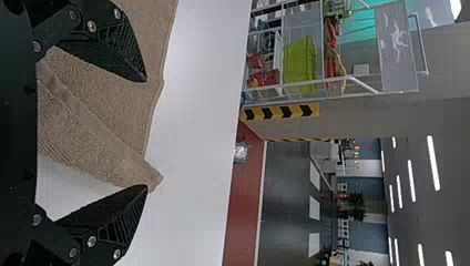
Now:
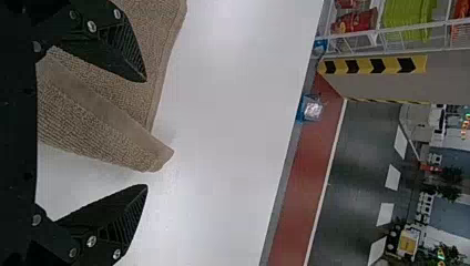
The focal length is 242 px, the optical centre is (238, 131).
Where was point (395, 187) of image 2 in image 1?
[317, 217]
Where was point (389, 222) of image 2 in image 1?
[318, 251]
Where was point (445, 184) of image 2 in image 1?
[353, 207]
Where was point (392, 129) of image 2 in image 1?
[306, 164]
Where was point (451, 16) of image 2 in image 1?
[326, 76]
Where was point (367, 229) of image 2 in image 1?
[302, 262]
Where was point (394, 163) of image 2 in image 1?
[313, 195]
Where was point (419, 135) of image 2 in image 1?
[327, 168]
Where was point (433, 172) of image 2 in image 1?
[343, 199]
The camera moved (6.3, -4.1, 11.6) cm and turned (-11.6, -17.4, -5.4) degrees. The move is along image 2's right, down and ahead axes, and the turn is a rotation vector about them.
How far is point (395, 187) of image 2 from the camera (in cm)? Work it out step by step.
Same point in image 1: (317, 217)
Lens distortion: small
With the camera's turn undone = (317, 217) rotated by (11.6, 17.4, 5.4) degrees = (395, 185)
Parallax in y = 185 − 187 = -2 px, too small to triangulate
Estimated depth ≈ 667.5 cm
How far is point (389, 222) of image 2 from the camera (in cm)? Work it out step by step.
Same point in image 1: (318, 251)
Lens distortion: small
With the camera's turn undone = (318, 251) rotated by (11.6, 17.4, 5.4) degrees = (389, 218)
Parallax in y = 218 − 222 = -4 px, too small to triangulate
Estimated depth ≈ 696.2 cm
